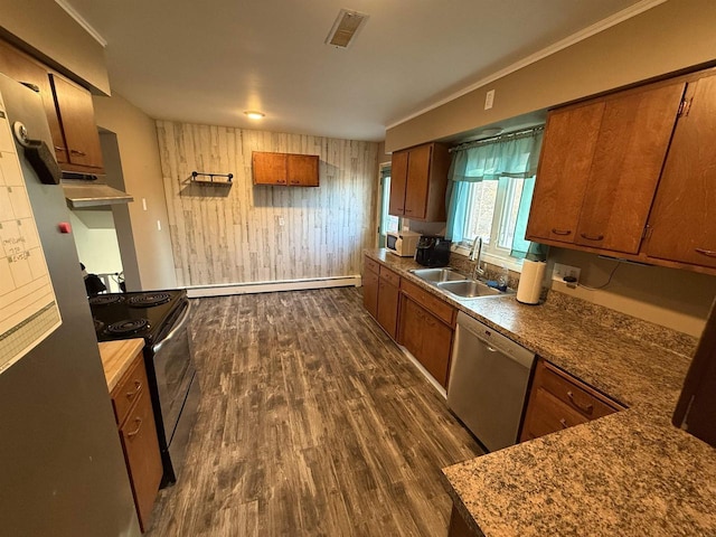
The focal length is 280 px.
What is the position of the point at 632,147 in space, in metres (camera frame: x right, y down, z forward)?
(1.32, -0.58, 1.35)

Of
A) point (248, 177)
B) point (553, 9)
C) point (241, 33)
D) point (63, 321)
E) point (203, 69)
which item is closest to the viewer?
point (63, 321)

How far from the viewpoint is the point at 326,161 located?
183 inches

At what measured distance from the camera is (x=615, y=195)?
4.71 ft

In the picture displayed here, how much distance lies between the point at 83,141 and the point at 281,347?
232 centimetres

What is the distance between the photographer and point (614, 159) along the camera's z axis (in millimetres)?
1431

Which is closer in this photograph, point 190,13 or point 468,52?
point 190,13

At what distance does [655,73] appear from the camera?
124 cm

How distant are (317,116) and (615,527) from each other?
380 centimetres

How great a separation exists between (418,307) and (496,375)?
3.22 ft

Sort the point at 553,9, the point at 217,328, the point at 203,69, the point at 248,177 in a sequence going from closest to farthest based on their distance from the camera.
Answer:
the point at 553,9 < the point at 203,69 < the point at 217,328 < the point at 248,177

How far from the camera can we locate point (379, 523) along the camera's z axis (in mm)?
1469

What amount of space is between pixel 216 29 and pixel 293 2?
57 centimetres

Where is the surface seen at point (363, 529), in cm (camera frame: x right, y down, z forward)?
(3, 134, 144)

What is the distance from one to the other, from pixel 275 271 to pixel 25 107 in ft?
14.1

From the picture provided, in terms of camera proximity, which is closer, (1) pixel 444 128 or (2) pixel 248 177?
(1) pixel 444 128

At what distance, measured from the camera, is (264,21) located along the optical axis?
154 centimetres

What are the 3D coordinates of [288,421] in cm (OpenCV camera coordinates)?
(-53, 115, 211)

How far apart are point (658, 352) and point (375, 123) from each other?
3.41 meters

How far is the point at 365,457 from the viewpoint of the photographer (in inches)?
72.6

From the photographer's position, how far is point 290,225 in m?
4.70

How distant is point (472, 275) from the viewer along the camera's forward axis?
272 centimetres
